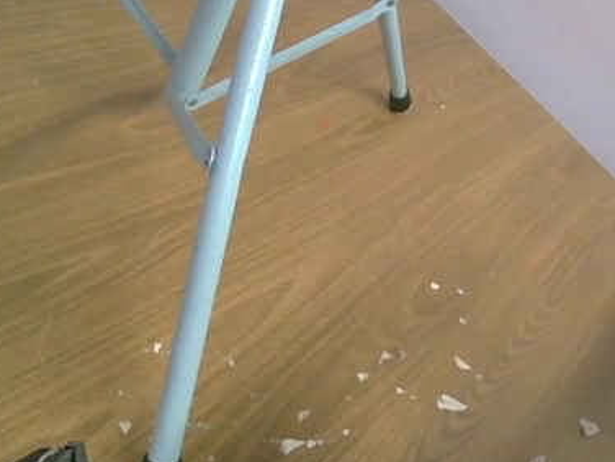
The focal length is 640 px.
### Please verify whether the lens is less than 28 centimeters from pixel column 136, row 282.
no

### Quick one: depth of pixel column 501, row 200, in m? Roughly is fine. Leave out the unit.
0.56

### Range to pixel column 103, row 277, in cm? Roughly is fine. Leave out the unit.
35

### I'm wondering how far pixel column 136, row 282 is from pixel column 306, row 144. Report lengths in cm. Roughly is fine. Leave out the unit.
18

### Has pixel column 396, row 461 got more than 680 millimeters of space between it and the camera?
no

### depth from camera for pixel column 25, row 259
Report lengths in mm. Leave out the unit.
341

